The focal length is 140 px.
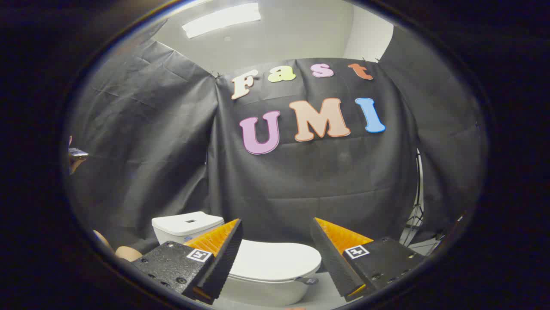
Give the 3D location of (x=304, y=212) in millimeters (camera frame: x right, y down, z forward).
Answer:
(131, 326, 667)

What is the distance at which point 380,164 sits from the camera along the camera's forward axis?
2.123ft

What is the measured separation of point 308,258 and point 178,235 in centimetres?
44.8

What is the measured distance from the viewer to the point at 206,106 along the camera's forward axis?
829mm

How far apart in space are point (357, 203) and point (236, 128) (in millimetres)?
886

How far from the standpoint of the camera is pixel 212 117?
0.851 meters

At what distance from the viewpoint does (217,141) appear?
2.630 feet

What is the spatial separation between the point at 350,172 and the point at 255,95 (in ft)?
2.757

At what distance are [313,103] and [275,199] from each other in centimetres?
69.1

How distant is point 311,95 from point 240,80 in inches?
23.50

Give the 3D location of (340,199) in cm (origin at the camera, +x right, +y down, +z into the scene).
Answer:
(32.7, 25.4, 65.0)

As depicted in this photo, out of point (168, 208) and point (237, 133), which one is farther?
point (237, 133)

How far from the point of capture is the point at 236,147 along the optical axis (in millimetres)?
803

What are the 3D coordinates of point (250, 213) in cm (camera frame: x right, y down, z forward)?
(-15.9, 35.4, 70.9)

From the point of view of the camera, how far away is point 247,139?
31.82 inches

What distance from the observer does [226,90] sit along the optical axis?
931 millimetres

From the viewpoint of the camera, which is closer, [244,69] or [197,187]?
[197,187]

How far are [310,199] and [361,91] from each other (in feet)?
2.984

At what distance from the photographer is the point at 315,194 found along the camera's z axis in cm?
68.0

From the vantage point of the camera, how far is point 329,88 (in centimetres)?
79.4

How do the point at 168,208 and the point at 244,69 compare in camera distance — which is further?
the point at 244,69
